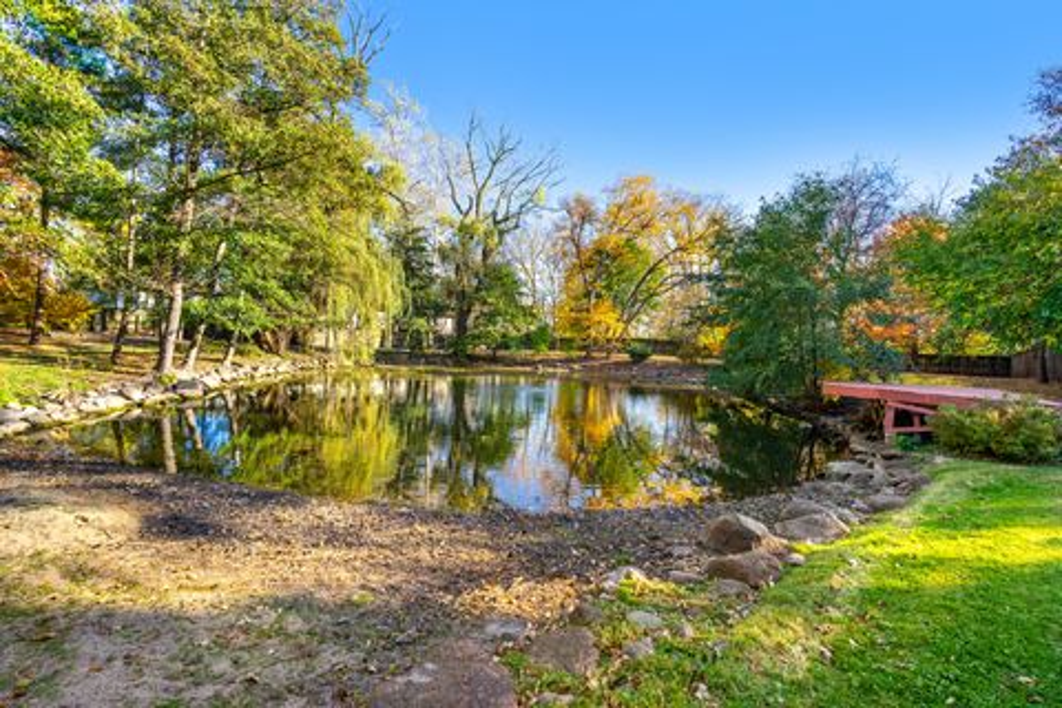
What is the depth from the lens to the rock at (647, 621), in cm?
273.6
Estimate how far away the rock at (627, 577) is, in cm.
341.4
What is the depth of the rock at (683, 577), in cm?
344.3
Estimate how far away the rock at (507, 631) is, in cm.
278.2
